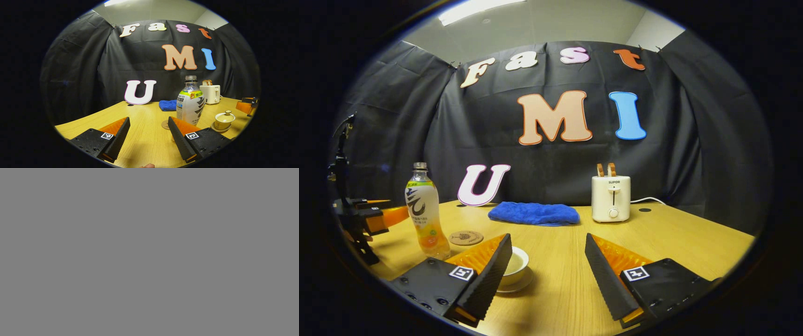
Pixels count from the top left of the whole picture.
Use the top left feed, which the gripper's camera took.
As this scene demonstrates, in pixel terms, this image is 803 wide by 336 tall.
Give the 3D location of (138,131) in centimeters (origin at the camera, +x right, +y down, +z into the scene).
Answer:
(-3.9, 18.3, 21.4)

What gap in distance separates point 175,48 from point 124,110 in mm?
807

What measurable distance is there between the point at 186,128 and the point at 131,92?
0.635m

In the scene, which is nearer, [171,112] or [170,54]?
[171,112]

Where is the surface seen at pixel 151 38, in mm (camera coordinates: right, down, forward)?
(28, -620, 697)

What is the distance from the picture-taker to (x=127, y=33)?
720 mm

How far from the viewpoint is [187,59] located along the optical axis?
66.4 centimetres

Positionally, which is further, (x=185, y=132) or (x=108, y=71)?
(x=108, y=71)

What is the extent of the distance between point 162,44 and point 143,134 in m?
0.861

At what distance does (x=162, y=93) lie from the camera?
715mm

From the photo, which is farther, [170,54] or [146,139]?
[170,54]

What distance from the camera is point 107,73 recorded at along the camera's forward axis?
2.315 feet

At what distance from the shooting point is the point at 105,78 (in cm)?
70.5

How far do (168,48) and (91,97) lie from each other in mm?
1024

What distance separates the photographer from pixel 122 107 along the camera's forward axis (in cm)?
52.1

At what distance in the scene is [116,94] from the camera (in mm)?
719

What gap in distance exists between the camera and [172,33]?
26.41 inches

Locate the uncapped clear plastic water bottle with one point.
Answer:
(190,105)
